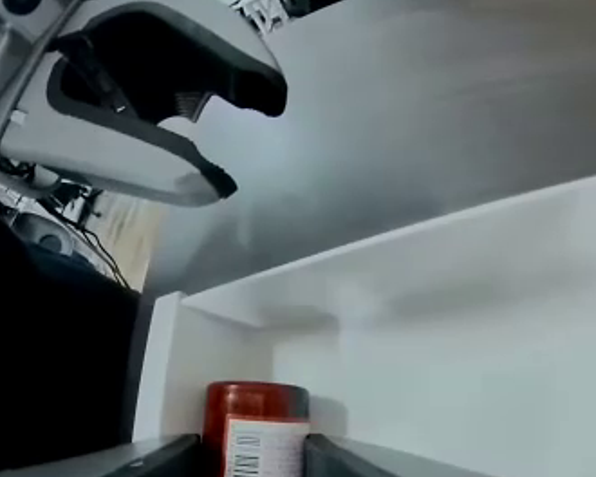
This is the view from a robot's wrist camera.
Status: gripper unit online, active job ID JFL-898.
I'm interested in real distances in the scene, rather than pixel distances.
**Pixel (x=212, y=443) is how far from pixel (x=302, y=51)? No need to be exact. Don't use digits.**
Forty-three centimetres

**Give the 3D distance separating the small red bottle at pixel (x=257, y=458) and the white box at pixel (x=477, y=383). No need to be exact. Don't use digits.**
Nine centimetres

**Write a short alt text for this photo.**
A red container with a white label sits in the corner of a white box, with gripper jaws around it.

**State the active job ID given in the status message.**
The active job ID is JFL-898.

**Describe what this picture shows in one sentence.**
A close view shows gripper fingers at a red labelled container in a white open box on a grey surface, with another light-coloured gripper with dark-edged jaws at the upper left.

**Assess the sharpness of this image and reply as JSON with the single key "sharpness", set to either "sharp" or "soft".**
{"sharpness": "soft"}

